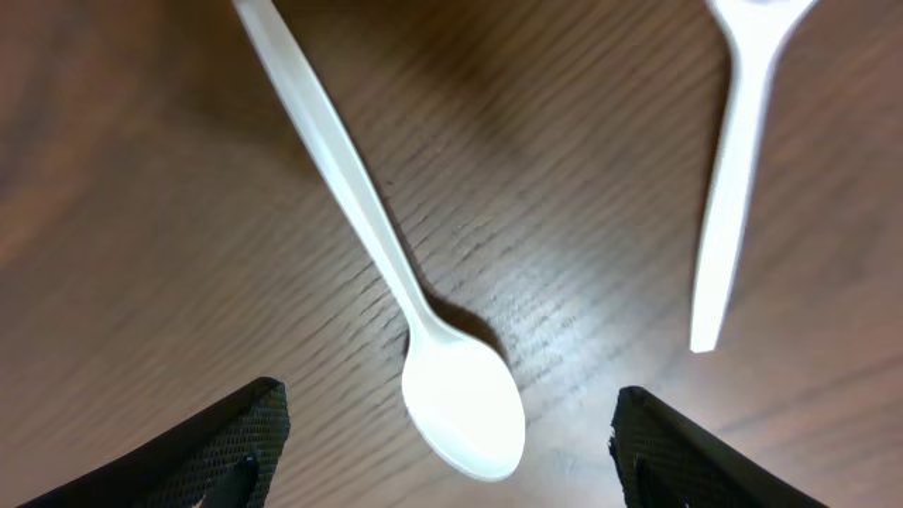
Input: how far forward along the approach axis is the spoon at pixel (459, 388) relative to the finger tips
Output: Approximately 5.2 cm.
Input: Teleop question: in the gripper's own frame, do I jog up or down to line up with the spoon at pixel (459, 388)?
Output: Down.
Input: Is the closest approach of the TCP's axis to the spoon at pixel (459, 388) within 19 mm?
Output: no
